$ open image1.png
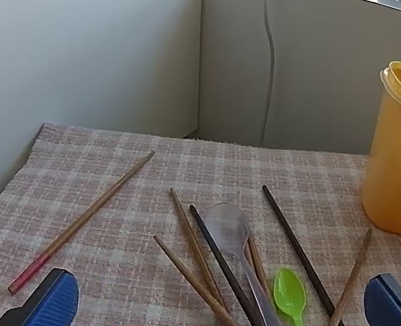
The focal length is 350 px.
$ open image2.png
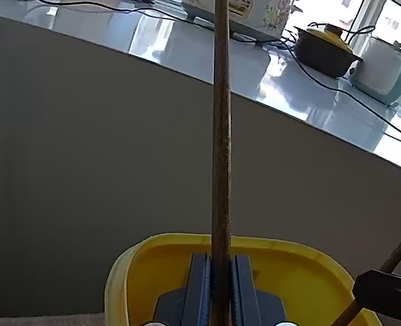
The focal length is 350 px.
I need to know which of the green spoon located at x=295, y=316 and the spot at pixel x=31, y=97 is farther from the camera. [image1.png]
The spot at pixel x=31, y=97.

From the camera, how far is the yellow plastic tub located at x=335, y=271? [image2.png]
Approximately 19.9 cm.

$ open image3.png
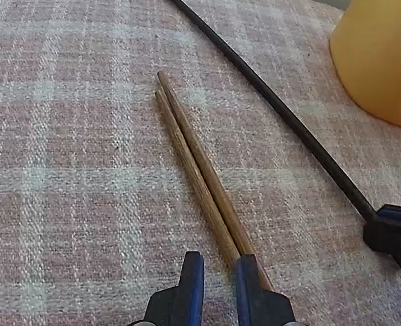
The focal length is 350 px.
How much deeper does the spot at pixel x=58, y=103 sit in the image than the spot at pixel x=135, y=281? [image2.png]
14.4 cm, approximately.

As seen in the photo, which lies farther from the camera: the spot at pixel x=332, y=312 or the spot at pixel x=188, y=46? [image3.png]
It's the spot at pixel x=188, y=46.

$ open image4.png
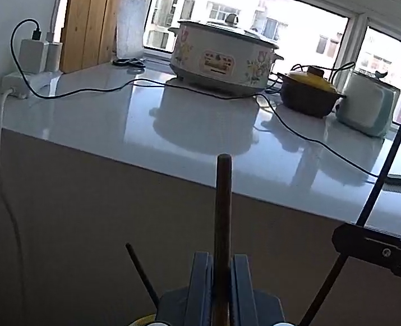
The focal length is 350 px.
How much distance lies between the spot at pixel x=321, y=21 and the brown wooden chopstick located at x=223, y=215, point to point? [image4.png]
Approximately 105.3 cm.

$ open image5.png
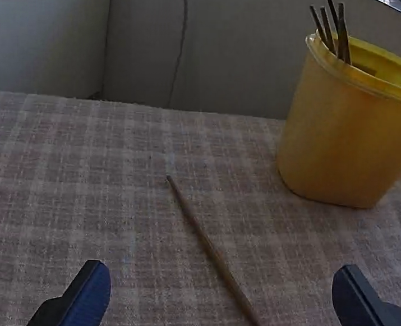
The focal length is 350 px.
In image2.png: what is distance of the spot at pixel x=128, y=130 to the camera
It's 31.0 cm away.

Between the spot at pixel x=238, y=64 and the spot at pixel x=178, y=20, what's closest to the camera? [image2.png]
The nearer one is the spot at pixel x=238, y=64.

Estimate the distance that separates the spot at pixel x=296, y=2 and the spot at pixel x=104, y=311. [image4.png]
Roughly 98.3 cm in a straight line.

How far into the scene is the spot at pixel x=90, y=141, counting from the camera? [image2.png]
Looks like 31.8 cm.

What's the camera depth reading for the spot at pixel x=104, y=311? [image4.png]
43.8 cm, roughly.

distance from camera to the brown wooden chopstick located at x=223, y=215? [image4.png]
Its depth is about 11.2 cm.

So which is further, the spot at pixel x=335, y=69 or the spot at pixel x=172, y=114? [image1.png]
The spot at pixel x=172, y=114 is farther.

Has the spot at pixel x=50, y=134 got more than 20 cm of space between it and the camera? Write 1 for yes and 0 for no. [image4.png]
1

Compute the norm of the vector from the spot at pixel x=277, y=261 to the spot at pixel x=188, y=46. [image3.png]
It's about 13.1 cm.

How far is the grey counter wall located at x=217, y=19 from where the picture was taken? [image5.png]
The depth is 49.2 cm.

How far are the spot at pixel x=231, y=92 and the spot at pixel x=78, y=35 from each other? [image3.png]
My estimate is 9.2 cm.

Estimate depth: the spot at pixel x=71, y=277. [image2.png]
About 39.2 cm.

